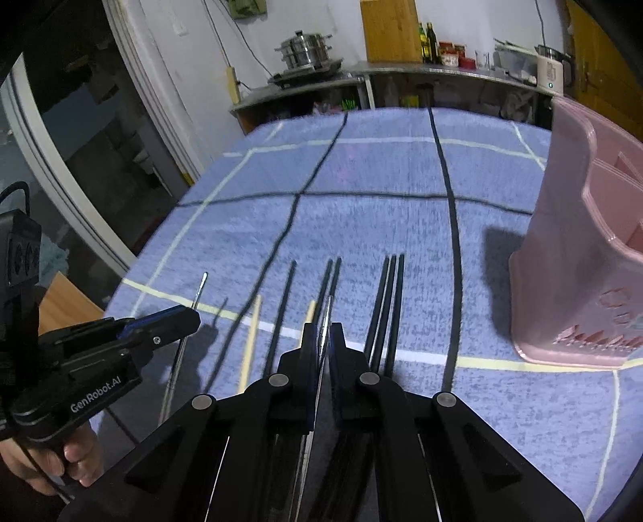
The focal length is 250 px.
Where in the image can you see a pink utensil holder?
(570, 249)

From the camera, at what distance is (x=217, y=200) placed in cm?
32.9

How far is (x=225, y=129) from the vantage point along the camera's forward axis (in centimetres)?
110.5

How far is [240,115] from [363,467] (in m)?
1.489

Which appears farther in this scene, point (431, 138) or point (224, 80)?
point (224, 80)

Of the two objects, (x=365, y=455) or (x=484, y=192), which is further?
(x=484, y=192)

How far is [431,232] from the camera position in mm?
199

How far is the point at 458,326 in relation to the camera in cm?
14.5

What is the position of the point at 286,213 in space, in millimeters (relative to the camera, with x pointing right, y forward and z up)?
(-35, 264, 62)

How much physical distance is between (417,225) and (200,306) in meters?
0.215

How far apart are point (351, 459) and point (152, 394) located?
18.0 cm

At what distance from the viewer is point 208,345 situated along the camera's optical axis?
0.187 m

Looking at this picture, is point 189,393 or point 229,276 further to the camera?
point 229,276

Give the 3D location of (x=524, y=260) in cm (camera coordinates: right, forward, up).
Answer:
(15.2, 13.7, 0.7)

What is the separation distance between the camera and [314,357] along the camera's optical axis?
0.301 ft

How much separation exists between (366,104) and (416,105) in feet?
1.292

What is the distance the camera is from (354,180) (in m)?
0.273

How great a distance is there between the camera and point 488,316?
0.142 m
